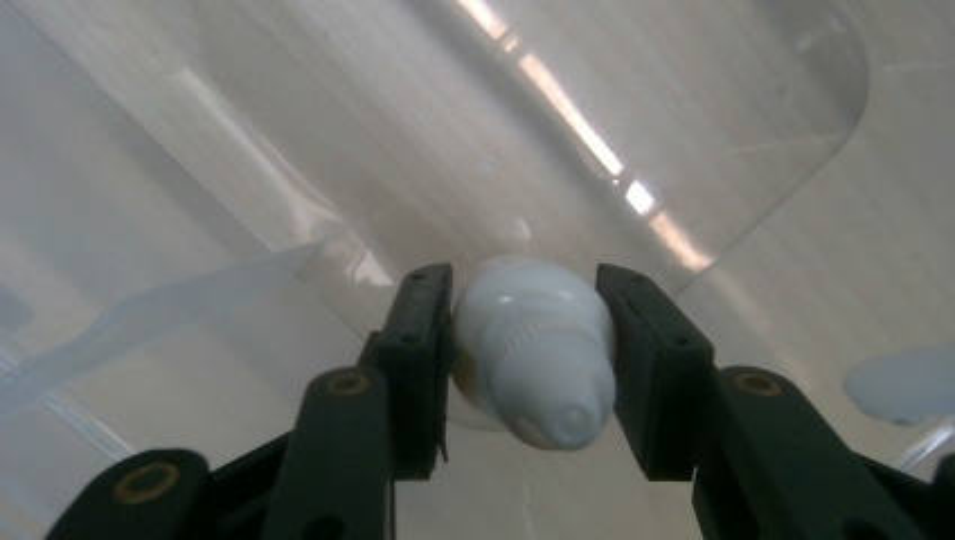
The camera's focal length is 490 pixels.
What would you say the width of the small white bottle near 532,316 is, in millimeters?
about 25 millimeters
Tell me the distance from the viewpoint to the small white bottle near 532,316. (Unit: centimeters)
about 7.9 centimeters
